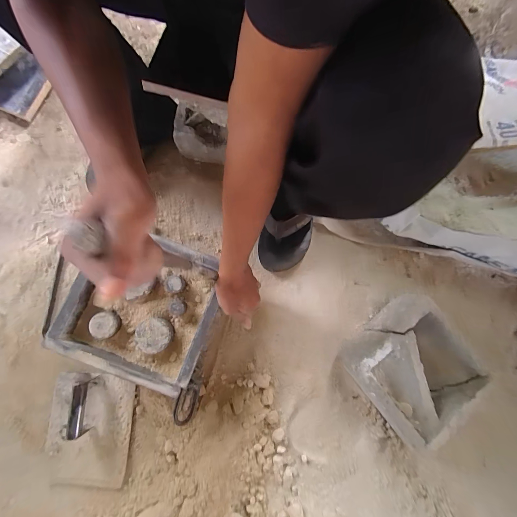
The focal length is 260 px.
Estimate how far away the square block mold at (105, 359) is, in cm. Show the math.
Opposite edges: (55, 269), (210, 329)
Real span ≈ 29.0 cm
Span in the image = √((210 − 55)² + (329 − 269)²) = 166 px
Distance = focal length × real span ÷ span in the image = 260 × 29.0 ÷ 166 = 45.4 cm
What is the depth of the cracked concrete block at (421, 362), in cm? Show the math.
Opposite edges: (367, 322), (456, 427)
Real span ≈ 26.5 cm
Span in the image = √((456 − 367)² + (427 − 322)²) = 138 px
Distance = focal length × real span ÷ span in the image = 260 × 26.5 ÷ 138 = 49.9 cm
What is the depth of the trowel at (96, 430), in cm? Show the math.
Opposite edges: (91, 373), (92, 487)
Real span ≈ 21.7 cm
Span in the image = √((92 − 91)² + (487 − 373)²) = 114 px
Distance = focal length × real span ÷ span in the image = 260 × 21.7 ÷ 114 = 49.5 cm
